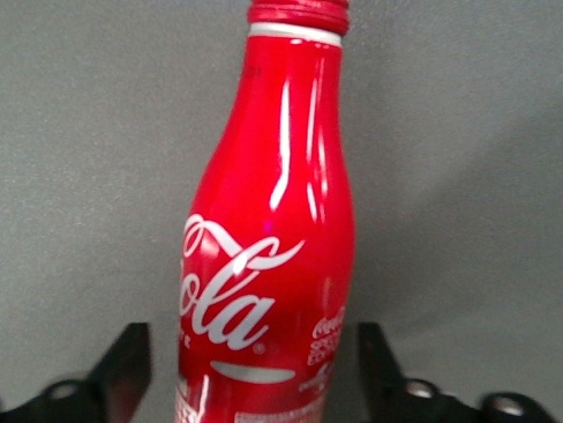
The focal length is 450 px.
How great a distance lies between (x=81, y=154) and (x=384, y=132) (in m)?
0.111

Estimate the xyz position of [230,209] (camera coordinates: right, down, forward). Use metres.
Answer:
(-0.013, -0.001, 0.115)

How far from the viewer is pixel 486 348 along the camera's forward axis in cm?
16.9

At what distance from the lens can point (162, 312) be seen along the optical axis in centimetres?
17.4

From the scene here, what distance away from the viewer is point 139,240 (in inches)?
6.65

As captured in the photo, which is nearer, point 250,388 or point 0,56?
point 250,388

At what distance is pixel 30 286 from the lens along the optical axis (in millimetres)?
175

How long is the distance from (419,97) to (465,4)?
0.034 m

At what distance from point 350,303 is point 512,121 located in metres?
0.086

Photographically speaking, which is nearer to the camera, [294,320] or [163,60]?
[294,320]

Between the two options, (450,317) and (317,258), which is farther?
(450,317)

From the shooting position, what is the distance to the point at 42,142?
0.534 ft

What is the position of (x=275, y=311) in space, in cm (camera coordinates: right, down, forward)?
(-0.2, 2.6, 11.6)

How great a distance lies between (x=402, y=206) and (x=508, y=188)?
0.123 ft

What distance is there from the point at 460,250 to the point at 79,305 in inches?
5.79

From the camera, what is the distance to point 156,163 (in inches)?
6.38

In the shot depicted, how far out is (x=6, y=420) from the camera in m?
0.102

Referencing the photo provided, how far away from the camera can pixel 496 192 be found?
0.516 ft

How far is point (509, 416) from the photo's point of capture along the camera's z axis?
93mm

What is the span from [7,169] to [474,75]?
0.173 meters

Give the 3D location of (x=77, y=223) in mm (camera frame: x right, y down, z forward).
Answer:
(-78, 5, 169)
